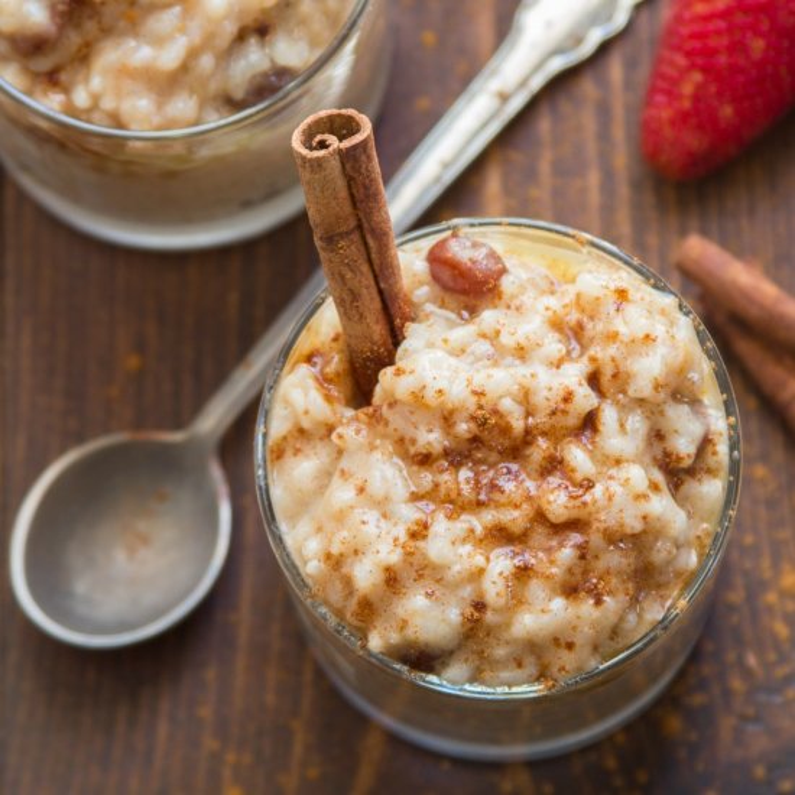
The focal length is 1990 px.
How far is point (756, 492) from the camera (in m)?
0.39
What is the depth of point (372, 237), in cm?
31.9
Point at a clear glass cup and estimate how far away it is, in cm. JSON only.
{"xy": [506, 704], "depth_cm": 32.3}
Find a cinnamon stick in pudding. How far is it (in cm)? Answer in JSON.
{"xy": [353, 237], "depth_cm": 31.9}
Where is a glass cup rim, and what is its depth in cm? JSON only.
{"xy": [628, 651], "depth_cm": 31.9}
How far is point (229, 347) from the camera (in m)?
0.41
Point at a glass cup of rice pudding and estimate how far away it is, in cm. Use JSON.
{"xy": [503, 497], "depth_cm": 31.4}
